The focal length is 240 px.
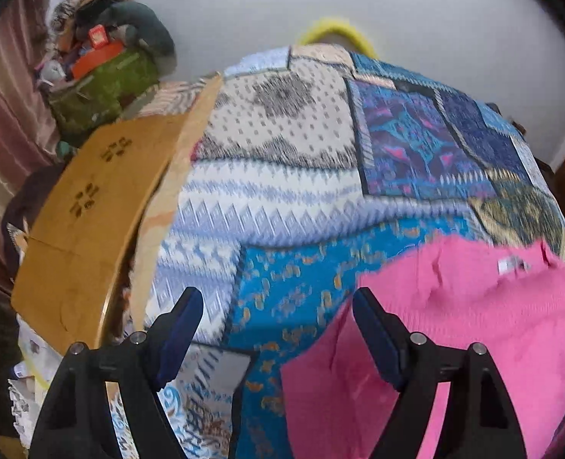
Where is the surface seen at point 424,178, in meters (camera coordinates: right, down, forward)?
(0.182, -0.066, 0.256)

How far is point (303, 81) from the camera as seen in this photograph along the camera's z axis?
0.335m

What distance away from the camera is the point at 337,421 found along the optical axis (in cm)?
10.5

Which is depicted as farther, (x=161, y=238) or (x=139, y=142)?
(x=139, y=142)

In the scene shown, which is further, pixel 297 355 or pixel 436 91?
pixel 436 91

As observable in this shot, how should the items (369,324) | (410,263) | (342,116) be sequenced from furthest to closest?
(342,116), (410,263), (369,324)

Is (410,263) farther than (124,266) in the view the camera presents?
No

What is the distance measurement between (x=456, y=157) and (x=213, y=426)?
43.8 cm

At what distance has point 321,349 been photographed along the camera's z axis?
14.8 cm

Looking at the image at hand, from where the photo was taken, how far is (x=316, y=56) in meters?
0.370

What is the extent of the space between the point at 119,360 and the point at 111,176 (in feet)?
1.352

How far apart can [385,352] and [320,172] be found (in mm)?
256

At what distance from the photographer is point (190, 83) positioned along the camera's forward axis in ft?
1.855

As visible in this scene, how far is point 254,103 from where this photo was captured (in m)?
0.330

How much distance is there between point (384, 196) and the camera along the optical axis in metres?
0.238

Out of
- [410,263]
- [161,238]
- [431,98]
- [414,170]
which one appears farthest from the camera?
[431,98]

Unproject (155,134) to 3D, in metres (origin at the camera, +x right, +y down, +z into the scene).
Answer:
(-0.257, -0.194, 0.397)

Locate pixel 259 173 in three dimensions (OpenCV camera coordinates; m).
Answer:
(-0.028, -0.070, 0.284)

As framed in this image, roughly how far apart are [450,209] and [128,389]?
27.4cm

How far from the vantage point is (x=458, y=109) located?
33.5 centimetres

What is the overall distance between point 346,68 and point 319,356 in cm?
46.6

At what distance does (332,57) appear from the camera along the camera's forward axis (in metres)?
0.377

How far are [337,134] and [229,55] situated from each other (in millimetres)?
1078
